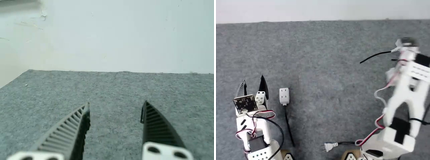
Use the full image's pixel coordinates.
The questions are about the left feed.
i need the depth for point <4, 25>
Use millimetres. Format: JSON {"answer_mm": 484}
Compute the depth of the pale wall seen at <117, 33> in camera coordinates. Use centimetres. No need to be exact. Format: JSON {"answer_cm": 41}
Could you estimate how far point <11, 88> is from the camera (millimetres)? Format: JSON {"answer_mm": 479}
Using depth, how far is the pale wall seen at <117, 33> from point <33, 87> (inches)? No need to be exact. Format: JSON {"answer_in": 12}
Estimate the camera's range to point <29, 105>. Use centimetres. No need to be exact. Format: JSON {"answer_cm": 38}
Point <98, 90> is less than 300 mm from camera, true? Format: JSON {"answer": false}
